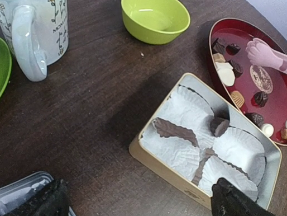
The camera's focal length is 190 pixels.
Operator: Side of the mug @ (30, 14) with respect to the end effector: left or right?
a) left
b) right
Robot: a
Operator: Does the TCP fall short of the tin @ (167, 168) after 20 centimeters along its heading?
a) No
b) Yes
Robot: a
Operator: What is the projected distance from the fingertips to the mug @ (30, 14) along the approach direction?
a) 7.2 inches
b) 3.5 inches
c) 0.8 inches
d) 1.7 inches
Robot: b
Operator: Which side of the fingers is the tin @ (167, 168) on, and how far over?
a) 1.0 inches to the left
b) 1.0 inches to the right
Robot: b
